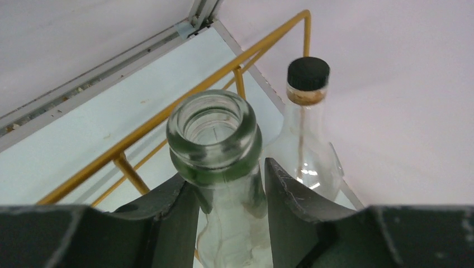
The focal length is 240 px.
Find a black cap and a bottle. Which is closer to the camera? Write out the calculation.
Black cap: pixel (308, 69), depth ≈ 16.2 cm
Bottle: pixel (227, 173), depth ≈ 9.2 cm
Depths: 9.2 < 16.2
Closer: bottle
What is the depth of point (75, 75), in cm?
32.3
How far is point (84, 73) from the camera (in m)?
0.335
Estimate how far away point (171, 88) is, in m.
0.341
